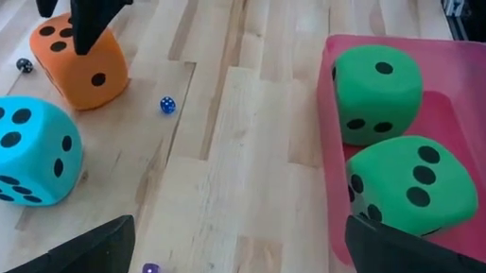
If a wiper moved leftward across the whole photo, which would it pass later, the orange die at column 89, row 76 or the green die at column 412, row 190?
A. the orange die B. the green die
A
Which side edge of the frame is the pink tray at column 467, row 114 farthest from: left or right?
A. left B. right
A
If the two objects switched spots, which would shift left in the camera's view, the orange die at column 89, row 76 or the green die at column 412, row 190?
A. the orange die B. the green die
B
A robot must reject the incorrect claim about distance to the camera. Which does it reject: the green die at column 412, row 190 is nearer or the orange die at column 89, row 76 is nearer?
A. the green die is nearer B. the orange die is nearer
B
